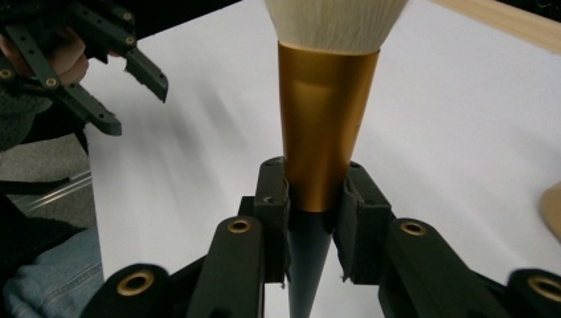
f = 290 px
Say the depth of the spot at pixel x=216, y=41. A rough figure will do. roughly 440 mm
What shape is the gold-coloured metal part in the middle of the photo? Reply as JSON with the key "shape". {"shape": "tapered cylinder"}
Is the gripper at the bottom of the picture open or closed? It is closed around the item between its jaws.
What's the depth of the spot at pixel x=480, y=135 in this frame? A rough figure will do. roughly 259 mm
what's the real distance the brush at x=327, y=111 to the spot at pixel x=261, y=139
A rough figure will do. roughly 240 mm
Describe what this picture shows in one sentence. A black gripper holds a brush with pale bristles, a gold-coloured collar and a dark handle over a white surface, while a hand with another black gripper is visible at the upper left.
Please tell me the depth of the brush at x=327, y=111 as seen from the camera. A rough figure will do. roughly 65 mm
